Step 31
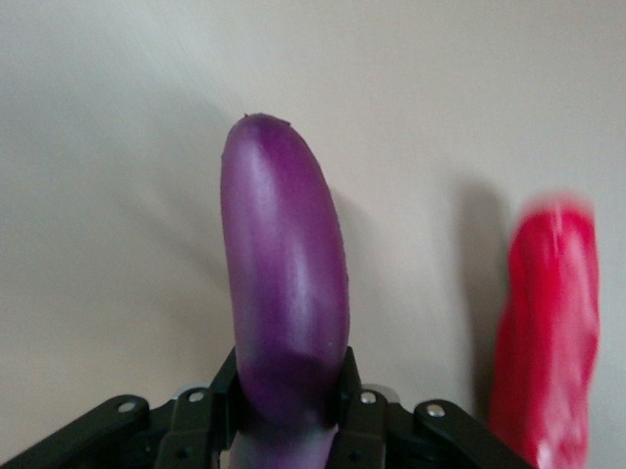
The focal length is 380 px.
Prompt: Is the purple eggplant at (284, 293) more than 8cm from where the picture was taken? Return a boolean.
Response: True

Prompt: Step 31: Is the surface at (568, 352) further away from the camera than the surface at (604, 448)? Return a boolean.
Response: False

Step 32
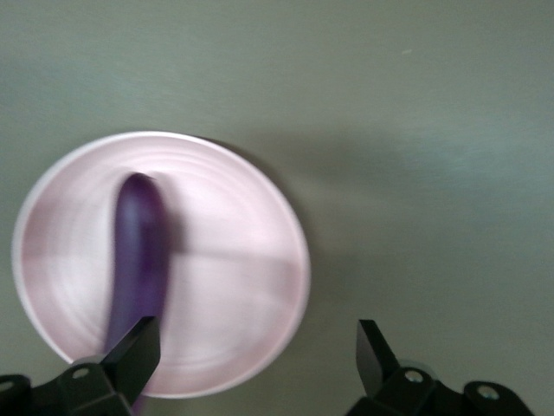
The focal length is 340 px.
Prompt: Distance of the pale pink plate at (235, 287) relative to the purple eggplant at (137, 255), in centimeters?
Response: approx 7.7cm

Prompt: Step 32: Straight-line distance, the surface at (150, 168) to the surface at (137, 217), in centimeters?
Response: Close to 4.0cm.

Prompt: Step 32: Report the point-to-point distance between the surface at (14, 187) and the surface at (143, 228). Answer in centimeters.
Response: Close to 11.2cm.

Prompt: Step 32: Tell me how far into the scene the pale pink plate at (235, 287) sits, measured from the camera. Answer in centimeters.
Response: The camera is 25.0cm from the pale pink plate at (235, 287).

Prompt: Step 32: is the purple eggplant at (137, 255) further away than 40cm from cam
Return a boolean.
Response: False

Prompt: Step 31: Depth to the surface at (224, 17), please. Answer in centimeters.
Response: Depth: 17.7cm.

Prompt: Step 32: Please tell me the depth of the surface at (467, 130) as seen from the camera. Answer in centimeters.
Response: It's 23.8cm away.

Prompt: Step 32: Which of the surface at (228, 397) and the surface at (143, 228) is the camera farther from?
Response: The surface at (228, 397) is further away.

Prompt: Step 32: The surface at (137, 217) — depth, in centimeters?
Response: I'd estimate 20.3cm.

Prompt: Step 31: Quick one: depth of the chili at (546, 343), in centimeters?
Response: Looks like 15.5cm.

